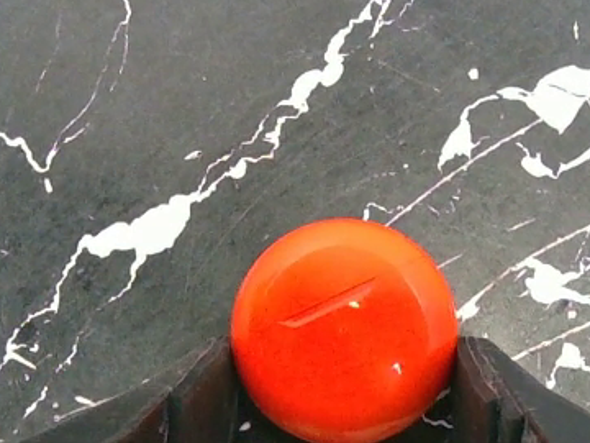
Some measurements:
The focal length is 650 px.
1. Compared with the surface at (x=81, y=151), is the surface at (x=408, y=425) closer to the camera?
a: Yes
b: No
a
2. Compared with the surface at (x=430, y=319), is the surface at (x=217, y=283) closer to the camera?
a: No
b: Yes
a
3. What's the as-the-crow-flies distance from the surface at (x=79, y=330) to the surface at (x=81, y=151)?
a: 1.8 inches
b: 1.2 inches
a
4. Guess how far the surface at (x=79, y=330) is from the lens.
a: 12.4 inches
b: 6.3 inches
b
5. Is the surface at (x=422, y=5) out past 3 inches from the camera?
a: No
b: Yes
b
